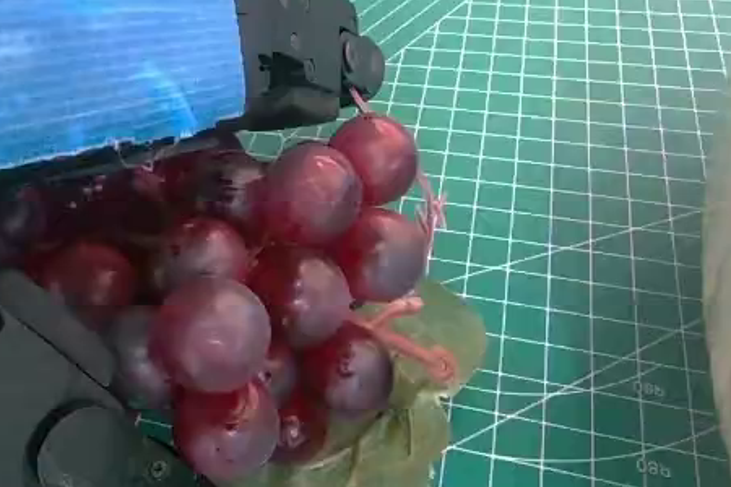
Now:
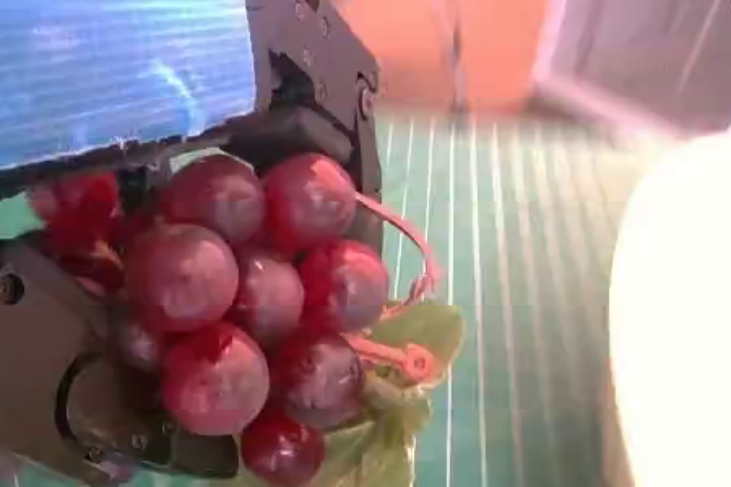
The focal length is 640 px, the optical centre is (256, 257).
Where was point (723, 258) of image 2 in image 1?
out of view
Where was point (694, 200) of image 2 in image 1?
out of view
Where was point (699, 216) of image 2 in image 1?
out of view
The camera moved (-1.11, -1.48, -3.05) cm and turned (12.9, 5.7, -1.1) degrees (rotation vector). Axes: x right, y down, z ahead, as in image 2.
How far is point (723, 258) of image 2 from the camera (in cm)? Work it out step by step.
In image 1: out of view, so can't triangulate
Estimated depth ≈ 20.4 cm
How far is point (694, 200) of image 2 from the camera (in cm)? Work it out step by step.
In image 1: out of view, so can't triangulate
Estimated depth ≈ 19.6 cm
